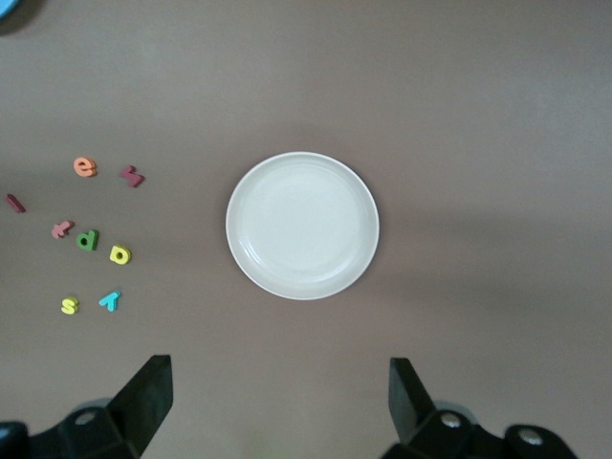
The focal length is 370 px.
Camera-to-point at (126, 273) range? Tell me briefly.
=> Somewhere near 54.4 cm.
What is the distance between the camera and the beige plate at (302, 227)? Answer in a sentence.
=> The depth is 50.3 cm.
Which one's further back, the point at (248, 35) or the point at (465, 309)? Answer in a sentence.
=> The point at (465, 309) is the more distant one.
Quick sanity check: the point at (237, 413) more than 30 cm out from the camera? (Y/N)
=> Y
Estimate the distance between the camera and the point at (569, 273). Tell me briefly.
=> Maybe 49.7 cm.
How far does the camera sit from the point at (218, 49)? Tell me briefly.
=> Looks like 45.4 cm.
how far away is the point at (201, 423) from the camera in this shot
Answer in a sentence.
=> Its depth is about 60.8 cm.
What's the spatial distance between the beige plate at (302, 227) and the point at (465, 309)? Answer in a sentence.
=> My estimate is 25.7 cm.
